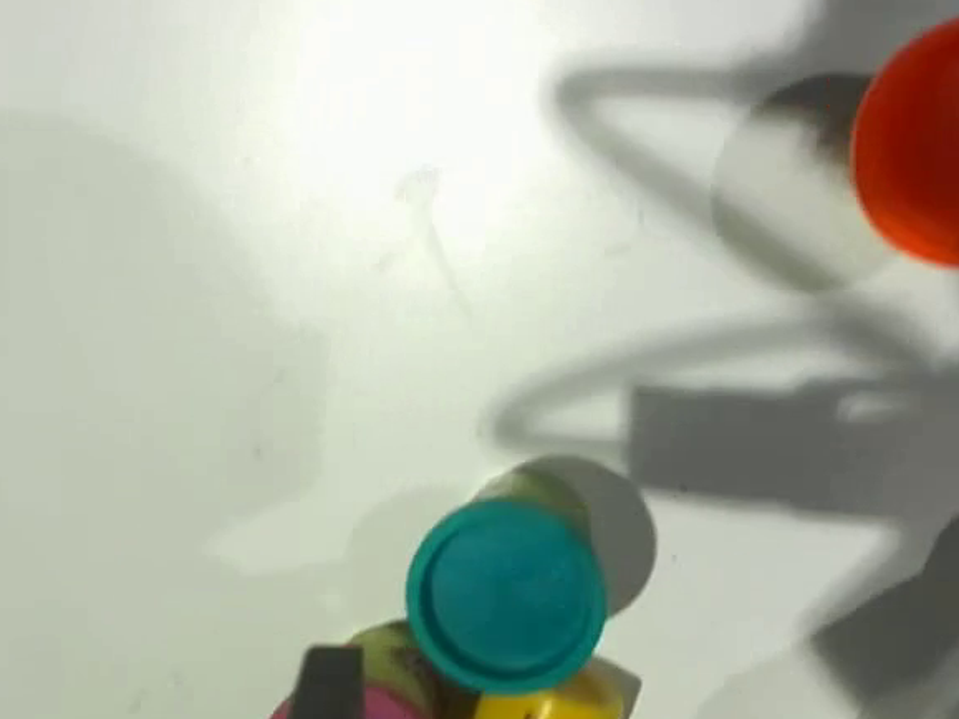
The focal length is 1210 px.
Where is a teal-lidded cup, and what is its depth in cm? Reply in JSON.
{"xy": [506, 583], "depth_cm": 30.9}
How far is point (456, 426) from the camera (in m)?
0.35
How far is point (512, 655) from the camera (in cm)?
31.4
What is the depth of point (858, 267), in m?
0.32
